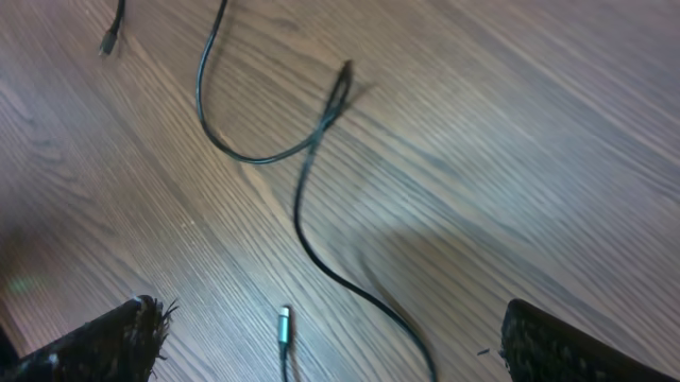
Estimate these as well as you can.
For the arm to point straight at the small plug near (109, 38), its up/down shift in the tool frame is 66 mm up.
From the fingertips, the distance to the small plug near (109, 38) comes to 403 mm.
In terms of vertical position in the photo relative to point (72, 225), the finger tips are further down.
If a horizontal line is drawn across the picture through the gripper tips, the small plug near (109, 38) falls above it.
